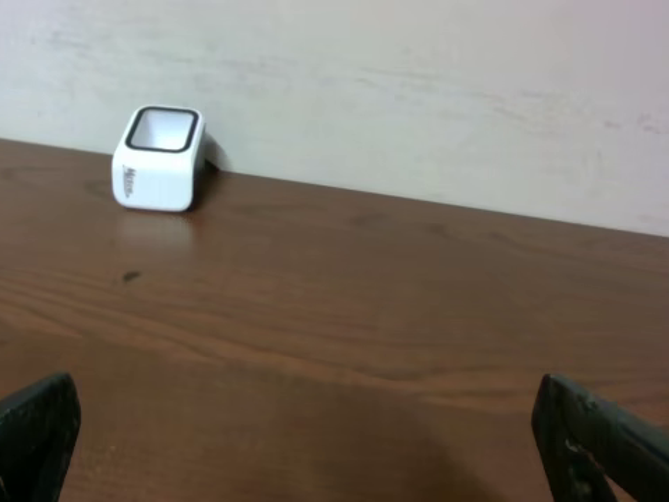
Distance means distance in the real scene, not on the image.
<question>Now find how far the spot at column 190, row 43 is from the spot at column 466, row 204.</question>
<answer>Around 0.405 metres.</answer>
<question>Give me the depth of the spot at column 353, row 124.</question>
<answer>Around 0.571 metres.</answer>
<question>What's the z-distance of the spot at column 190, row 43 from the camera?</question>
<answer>Around 0.538 metres.</answer>
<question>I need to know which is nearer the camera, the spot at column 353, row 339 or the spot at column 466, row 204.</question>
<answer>The spot at column 353, row 339.</answer>
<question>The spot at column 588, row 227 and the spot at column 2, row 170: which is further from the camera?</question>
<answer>The spot at column 588, row 227.</answer>
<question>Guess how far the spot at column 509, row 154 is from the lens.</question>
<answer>Around 0.573 metres.</answer>
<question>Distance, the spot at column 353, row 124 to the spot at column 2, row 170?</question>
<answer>Around 0.440 metres.</answer>
